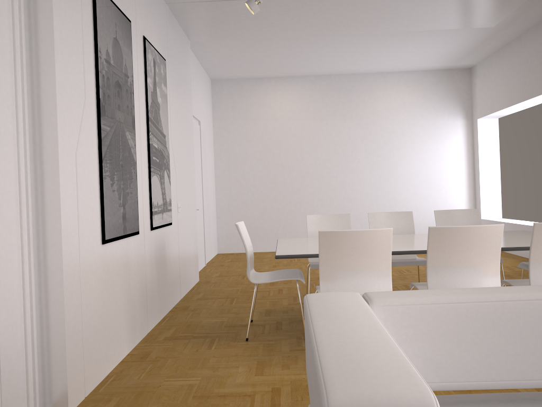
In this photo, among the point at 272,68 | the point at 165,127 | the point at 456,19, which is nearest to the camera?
the point at 165,127

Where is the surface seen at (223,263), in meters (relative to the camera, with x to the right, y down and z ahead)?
(-0.81, 1.20, 8.07)

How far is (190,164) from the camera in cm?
622

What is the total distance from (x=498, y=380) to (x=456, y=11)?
18.0ft

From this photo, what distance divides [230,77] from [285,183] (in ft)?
7.77

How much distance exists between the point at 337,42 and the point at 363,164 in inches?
110

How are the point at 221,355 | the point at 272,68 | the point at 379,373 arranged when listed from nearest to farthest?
the point at 379,373 < the point at 221,355 < the point at 272,68

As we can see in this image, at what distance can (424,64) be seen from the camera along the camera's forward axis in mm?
8926

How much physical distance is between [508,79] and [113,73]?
678 cm

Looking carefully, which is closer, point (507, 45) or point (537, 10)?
point (537, 10)

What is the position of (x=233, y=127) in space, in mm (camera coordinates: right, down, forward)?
(-753, -1323, 9464)

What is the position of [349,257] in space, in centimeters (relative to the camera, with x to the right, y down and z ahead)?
(51, 41, 303)

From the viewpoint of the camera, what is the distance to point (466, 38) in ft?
24.3

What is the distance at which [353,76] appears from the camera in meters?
9.39

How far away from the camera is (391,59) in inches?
334

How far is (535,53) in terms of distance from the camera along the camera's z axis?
22.7ft

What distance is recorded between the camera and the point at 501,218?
9085 mm

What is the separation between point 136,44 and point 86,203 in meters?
1.80

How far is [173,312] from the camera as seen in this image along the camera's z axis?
189 inches

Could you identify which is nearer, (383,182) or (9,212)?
(9,212)

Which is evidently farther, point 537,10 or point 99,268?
point 537,10

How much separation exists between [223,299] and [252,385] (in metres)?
2.47

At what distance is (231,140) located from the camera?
947cm
